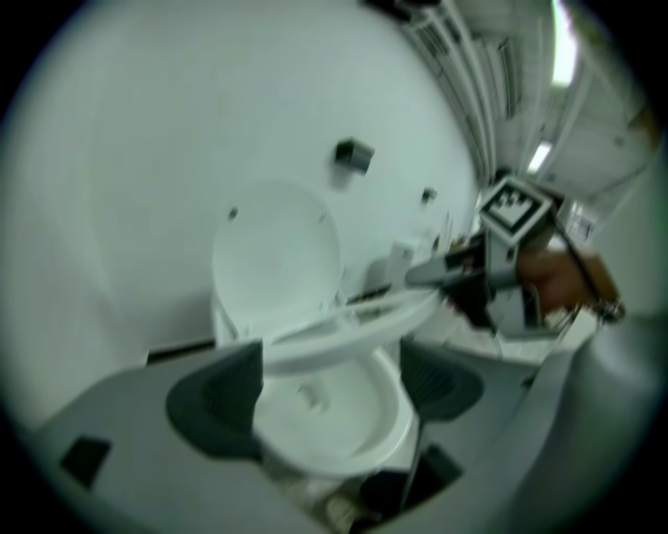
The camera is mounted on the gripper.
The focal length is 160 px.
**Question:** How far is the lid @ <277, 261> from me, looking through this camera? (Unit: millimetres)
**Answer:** Estimated at 402 millimetres.

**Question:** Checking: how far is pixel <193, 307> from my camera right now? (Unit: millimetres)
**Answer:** That's 548 millimetres.

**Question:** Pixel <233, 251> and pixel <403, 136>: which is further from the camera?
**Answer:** It's pixel <403, 136>.

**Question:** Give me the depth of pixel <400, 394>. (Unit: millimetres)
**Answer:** The camera is 288 millimetres from pixel <400, 394>.

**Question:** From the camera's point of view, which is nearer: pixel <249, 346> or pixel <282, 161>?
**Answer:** The closer one is pixel <249, 346>.

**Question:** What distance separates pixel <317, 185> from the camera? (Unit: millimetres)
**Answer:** Pixel <317, 185> sits about 709 millimetres away.

